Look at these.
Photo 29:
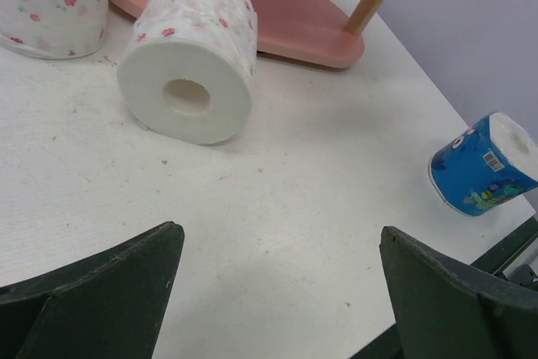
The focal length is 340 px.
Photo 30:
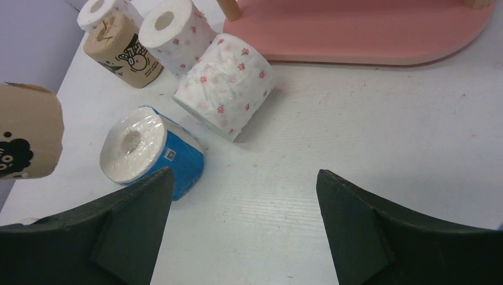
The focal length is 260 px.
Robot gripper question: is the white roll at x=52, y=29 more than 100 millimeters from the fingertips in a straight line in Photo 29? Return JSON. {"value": true}
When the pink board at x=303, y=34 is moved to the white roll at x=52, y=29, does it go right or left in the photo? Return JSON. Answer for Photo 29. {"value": "left"}
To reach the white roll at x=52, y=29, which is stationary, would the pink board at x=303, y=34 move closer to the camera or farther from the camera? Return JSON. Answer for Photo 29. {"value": "closer"}
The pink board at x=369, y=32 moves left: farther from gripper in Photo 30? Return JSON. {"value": false}
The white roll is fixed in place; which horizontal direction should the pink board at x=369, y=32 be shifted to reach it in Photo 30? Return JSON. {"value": "left"}
